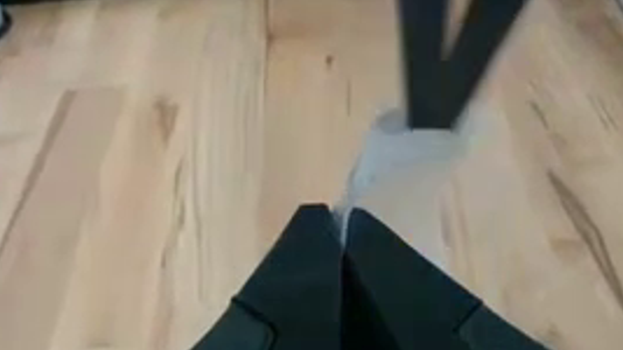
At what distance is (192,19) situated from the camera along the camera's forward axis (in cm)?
52.5

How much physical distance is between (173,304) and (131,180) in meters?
0.091

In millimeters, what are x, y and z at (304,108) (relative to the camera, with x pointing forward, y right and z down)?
(441, -5, -39)

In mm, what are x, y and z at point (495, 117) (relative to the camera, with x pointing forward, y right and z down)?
(419, 100, -32)

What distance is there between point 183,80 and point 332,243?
396 mm

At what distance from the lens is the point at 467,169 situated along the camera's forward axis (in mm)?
393

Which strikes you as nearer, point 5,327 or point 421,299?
point 421,299

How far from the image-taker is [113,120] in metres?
0.450

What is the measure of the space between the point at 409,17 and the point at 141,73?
36.7cm

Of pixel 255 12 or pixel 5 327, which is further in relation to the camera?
pixel 255 12

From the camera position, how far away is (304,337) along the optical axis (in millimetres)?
69

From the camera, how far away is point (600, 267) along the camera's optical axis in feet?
1.113

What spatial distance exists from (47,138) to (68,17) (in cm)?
14.3

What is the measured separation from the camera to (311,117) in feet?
1.420

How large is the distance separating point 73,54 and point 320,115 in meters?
0.191

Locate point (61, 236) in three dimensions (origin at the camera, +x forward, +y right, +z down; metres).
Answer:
(0.381, -0.127, 0.031)

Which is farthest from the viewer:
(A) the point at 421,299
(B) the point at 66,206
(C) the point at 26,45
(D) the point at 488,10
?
(C) the point at 26,45

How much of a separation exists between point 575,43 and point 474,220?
0.542ft

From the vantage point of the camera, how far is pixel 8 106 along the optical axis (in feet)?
1.543

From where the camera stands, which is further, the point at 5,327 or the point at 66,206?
the point at 66,206

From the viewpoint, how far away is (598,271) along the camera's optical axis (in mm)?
337

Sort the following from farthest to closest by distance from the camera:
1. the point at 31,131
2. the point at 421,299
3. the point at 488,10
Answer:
the point at 31,131, the point at 488,10, the point at 421,299

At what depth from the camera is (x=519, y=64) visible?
0.454m
